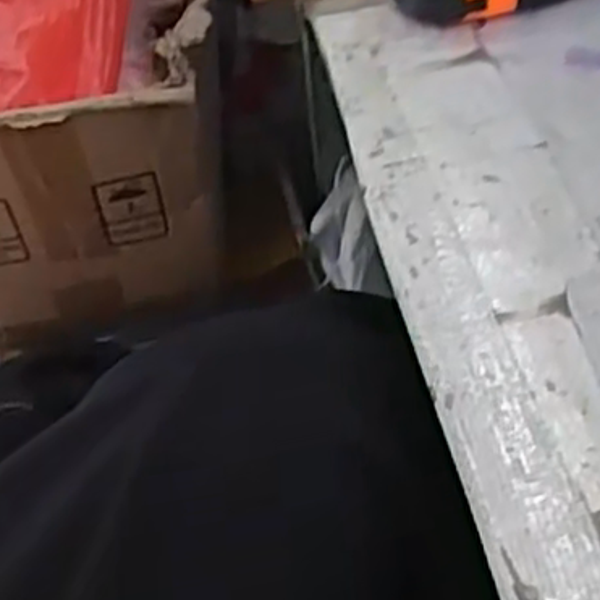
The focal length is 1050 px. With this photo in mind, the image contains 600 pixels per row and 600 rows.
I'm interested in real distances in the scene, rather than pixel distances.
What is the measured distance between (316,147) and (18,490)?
355 mm

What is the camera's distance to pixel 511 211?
1.219ft

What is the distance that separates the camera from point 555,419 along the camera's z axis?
1.019ft

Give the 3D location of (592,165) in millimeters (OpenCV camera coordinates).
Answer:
(110, -50, 392)

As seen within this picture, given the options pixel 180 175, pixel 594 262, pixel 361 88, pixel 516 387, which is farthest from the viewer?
pixel 180 175

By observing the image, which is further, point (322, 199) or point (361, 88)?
point (322, 199)

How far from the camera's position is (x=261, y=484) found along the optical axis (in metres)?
0.336

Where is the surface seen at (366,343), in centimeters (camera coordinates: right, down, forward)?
(2.2, 1.5, 35.4)

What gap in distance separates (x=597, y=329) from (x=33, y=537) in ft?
0.635

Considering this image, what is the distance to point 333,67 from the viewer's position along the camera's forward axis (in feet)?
1.465

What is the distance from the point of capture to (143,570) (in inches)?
13.06

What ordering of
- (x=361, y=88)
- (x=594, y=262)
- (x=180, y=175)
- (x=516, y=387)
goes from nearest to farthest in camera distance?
(x=516, y=387) → (x=594, y=262) → (x=361, y=88) → (x=180, y=175)

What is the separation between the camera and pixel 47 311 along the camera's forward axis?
2.434 feet

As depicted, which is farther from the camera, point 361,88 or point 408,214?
point 361,88

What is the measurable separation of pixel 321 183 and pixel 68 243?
172 mm

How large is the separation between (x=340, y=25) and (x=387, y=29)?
0.86 inches

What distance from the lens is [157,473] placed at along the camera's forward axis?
329 millimetres

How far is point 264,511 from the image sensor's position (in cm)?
33.9

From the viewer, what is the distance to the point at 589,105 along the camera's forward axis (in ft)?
1.362

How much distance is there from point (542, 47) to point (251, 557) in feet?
0.802

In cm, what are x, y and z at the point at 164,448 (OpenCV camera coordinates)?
(-4.3, 4.7, 32.9)

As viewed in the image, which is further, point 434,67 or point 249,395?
point 434,67
